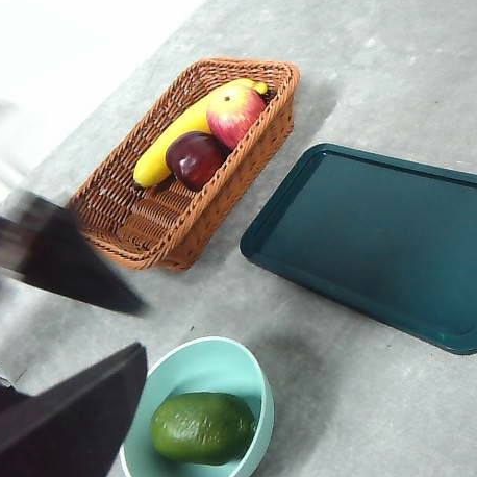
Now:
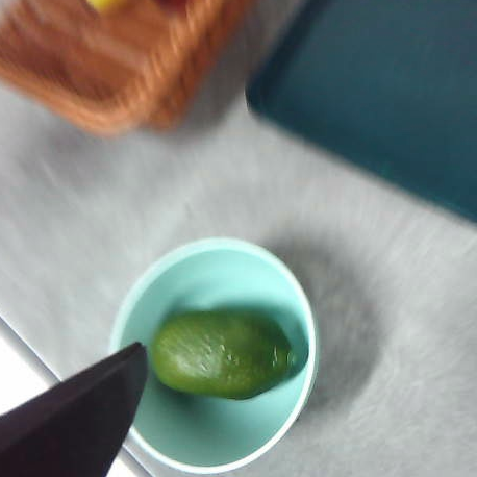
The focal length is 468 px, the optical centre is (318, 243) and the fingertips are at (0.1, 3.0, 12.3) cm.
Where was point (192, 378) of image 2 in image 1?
[176, 439]
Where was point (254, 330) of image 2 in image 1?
[226, 402]
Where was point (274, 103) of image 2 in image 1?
[259, 248]
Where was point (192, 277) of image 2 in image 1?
[186, 369]
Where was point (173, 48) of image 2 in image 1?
[189, 209]
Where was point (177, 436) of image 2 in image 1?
out of view
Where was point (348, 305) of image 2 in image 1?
[303, 390]
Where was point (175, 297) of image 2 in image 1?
[174, 387]
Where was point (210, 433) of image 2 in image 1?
out of view
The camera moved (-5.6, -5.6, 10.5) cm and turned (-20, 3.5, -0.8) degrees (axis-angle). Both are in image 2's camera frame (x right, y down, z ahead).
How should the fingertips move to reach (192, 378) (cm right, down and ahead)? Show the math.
In image 1: (176, 439)
Lens distortion: small
Corrected for the turn = (176, 439) rotated by (20, -3.5, 0.8) degrees = (155, 265)
Parallax in y = 265 − 378 = -113 px
Pixels from centre = 265 − 243 = 22 px
Depth = (focal length × move down − pixels from centre × move ahead) / parallax = (468 × (-5.6) − 22 × 10.5) / (-113) = (-2620.8 − 231) / (-113) = -2851.8 / (-113) = 25.2 cm
Right of the camera = (x − centre x) × depth / focal length = (192 − 318) × 25.2 / 468 = -6.8 cm
Down from the camera = (y − centre y) × depth / focal length = (378 − 243) × 25.2 / 468 = 7.3 cm
From the fingertips = (right, down, depth) − fingertips = (-6.8, 7.3, 25.2) − (0.1, 3.0, 12.3) = (-6.9, 4.3, 12.9) cm
If I closed now, would that point be between the fingertips? no
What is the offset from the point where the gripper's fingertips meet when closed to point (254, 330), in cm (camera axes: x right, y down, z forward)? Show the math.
In image 1: (226, 402)
Lens distortion: small
Corrected for the turn = (226, 402) rotated by (20, -3.5, 0.8) degrees = (200, 232)
Parallax in y = 232 − 330 = -98 px
Pixels from centre = 232 − 243 = -11 px
Depth = (focal length × move down − pixels from centre × move ahead) / parallax = (468 × (-5.6) − (-11) × 10.5) / (-98) = (-2620.8 − (-115.5)) / (-98) = -2505.3 / (-98) = 25.6 cm
Right of the camera = (x − centre x) × depth / focal length = (254 − 318) × 25.6 / 468 = -3.5 cm
Down from the camera = (y − centre y) × depth / focal length = (330 − 243) × 25.6 / 468 = 4.8 cm
From the fingertips = (right, down, depth) − fingertips = (-3.5, 4.8, 25.6) − (0.1, 3.0, 12.3) = (-3.6, 1.8, 13.3) cm
If I closed now, would that point be between the fingertips? no
